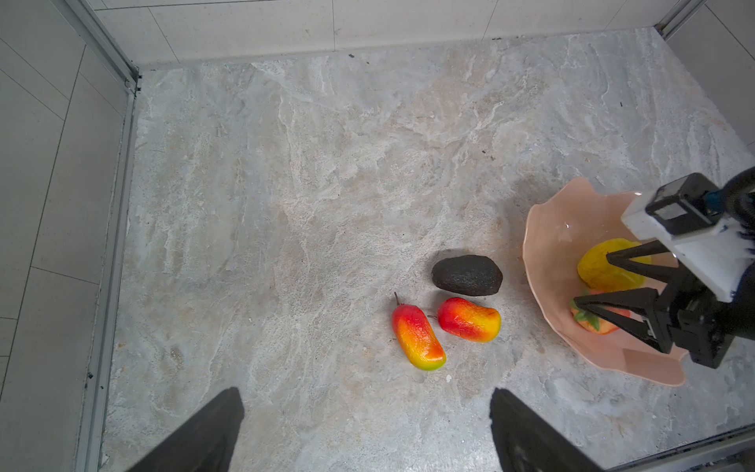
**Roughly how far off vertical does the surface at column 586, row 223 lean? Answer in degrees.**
64°

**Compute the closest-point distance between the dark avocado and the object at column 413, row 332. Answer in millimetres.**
45 mm

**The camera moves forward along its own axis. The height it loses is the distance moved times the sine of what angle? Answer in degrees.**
68°

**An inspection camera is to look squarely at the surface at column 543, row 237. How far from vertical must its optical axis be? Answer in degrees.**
34°

